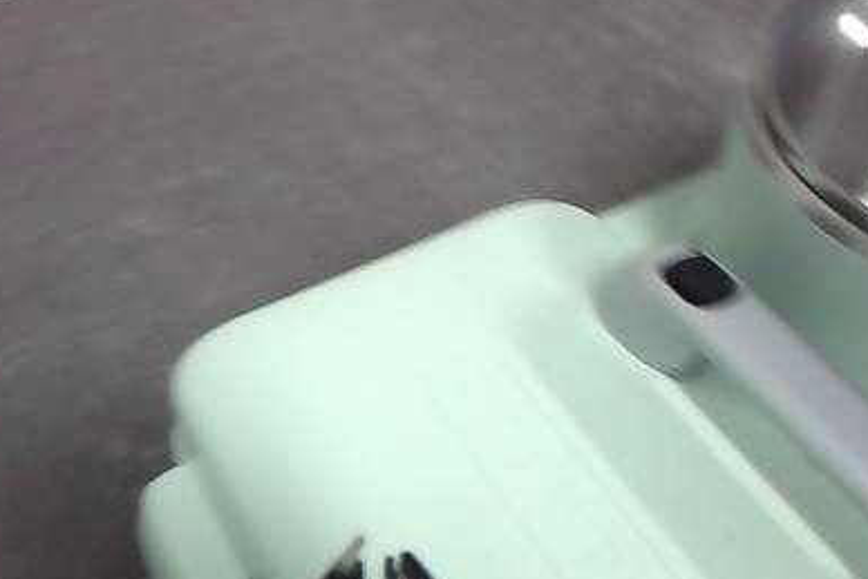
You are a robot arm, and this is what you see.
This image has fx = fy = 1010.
To reach the large flat mint-green rectangular cover at <538, 546>, the hand has to go right.
Counting only the direction the gripper points, the large flat mint-green rectangular cover at <538, 546> is ahead of the jaw tips by 5 inches.
